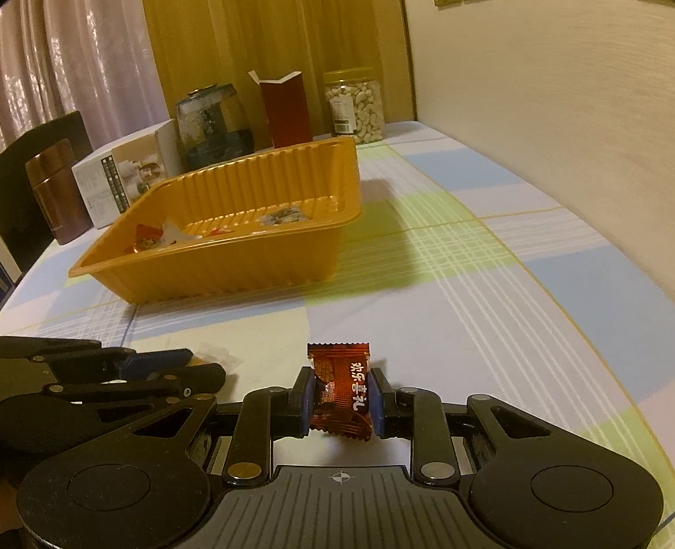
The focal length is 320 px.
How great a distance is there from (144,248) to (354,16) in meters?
0.58

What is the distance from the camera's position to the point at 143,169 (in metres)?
0.47

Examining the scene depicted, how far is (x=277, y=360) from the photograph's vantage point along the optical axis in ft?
0.68

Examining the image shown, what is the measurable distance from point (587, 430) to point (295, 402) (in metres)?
0.16

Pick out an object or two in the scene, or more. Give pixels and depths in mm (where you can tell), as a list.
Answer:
- brown flask (56,190)
- dark red wrapped candy (342,388): 140 mm

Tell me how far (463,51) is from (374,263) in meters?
0.40

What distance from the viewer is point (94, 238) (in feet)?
1.56

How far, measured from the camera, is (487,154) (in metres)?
0.45

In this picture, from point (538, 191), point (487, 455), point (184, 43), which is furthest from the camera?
point (184, 43)

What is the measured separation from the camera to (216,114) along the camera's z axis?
48.3cm

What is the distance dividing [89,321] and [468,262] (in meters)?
0.39

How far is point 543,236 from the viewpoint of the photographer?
0.27 m

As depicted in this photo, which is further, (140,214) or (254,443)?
(140,214)

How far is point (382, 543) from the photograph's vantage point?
0.04m

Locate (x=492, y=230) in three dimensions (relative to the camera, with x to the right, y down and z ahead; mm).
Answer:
(146, -44, 287)

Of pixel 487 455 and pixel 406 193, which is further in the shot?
pixel 406 193

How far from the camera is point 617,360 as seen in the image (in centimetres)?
15.1

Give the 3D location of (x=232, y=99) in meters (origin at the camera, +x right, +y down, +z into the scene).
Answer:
(-0.181, -0.305, 0.494)
